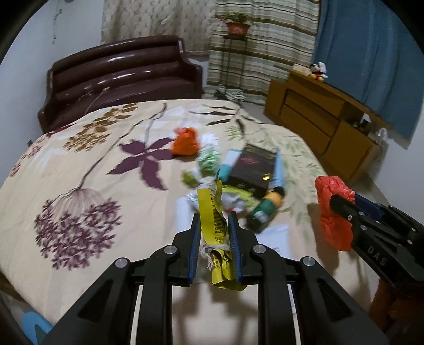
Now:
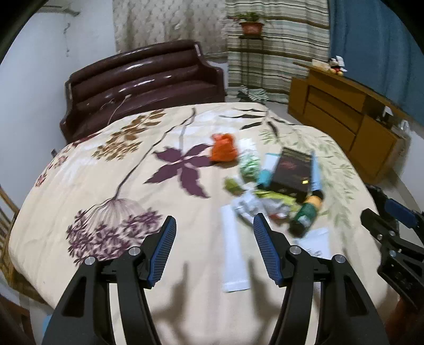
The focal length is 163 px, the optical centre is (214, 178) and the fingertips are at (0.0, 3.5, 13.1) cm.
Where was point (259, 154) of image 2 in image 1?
[221, 149]
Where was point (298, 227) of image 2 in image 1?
[254, 222]
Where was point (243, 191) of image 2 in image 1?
[198, 184]
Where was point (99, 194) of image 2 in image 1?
[66, 184]
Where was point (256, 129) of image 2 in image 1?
[222, 126]
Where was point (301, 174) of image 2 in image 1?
[262, 170]
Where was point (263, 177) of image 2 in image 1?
[222, 171]
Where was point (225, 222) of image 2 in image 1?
[179, 214]
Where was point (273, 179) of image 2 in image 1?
[232, 173]
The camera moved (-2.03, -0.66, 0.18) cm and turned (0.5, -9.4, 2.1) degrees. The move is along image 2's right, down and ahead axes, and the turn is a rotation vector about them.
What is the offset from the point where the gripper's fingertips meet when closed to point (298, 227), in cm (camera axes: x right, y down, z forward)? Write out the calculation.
In image 1: (254, 222)
Lens distortion: too large to triangulate
Estimated depth ≈ 15.3 cm
Right of the camera ≈ 9.0 cm
Down from the camera ≈ 5.2 cm
From the fingertips = (right, down, depth) - fingertips = (9.0, 5.2, 15.3) - (0.0, 3.5, 13.1) = (9.0, 1.7, 2.2) cm
Between the fingers? no
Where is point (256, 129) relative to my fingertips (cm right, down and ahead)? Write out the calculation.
In image 1: (222, 126)
Lens distortion: small
Corrected for the turn = (222, 126) rotated by (-0.5, 9.4, -2.1) degrees = (247, 126)
Shift in x = 247 - 256 = -9 px, too small to triangulate
Estimated depth ≈ 32.8 cm
Right of the camera ≈ 8.9 cm
Down from the camera ≈ -10.4 cm
From the fingertips = (right, down, depth) - fingertips = (8.9, -10.4, 32.8) - (0.0, 3.5, 13.1) = (8.9, -13.9, 19.7) cm
Between the fingers? no
